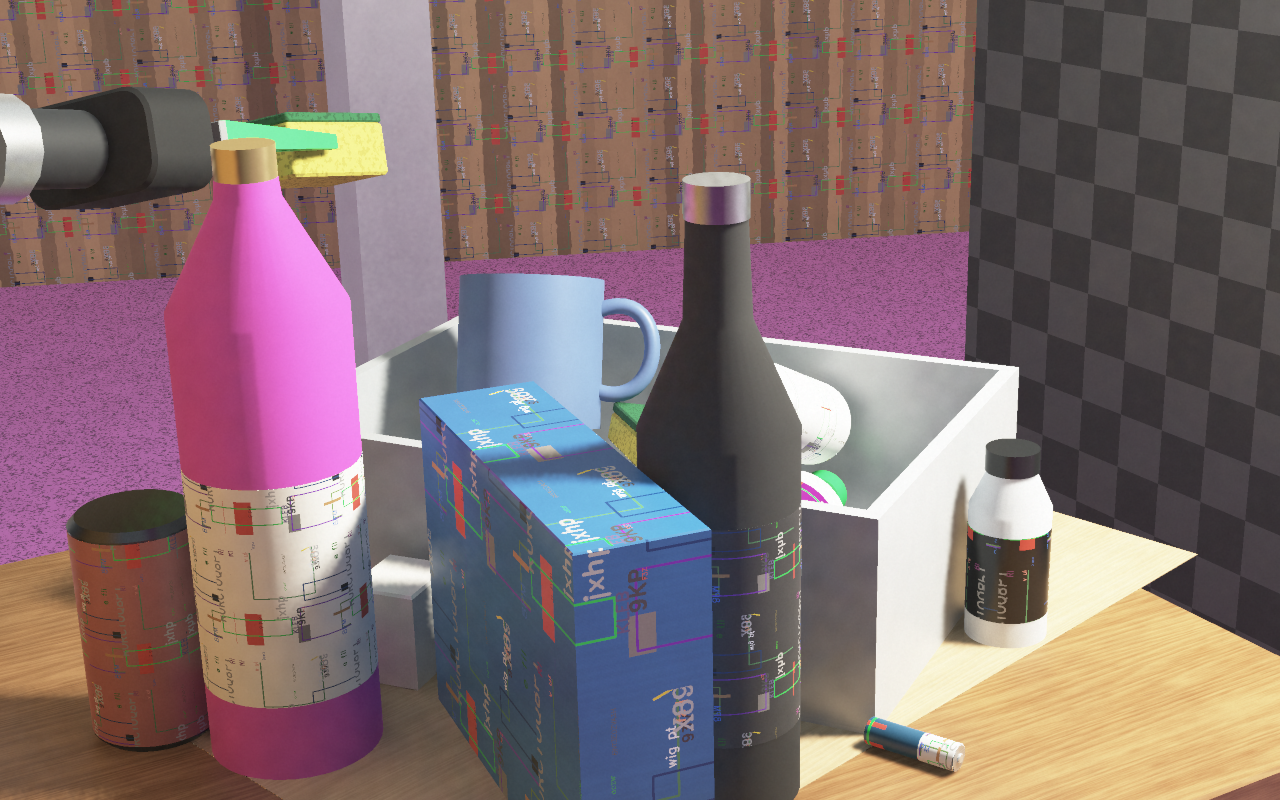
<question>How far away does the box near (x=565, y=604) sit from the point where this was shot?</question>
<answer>77.4 centimetres</answer>
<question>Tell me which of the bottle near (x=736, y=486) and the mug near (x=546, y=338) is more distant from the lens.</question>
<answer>the mug</answer>
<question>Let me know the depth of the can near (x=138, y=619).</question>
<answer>92.9 centimetres</answer>
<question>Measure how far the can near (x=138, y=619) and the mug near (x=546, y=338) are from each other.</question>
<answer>31.5 centimetres</answer>
